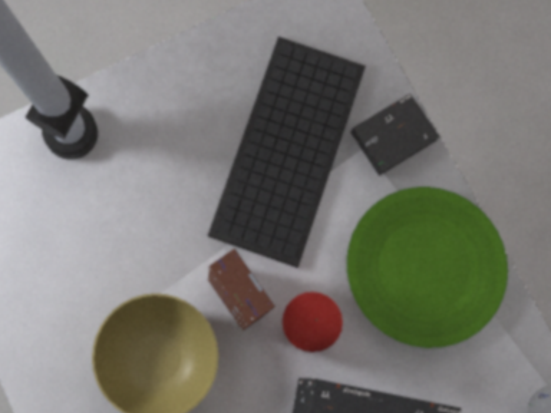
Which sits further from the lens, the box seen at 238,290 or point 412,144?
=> point 412,144
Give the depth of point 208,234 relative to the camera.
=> 129 centimetres
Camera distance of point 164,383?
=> 126 centimetres
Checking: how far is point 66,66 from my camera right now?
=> 223 centimetres
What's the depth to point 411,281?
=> 131 centimetres
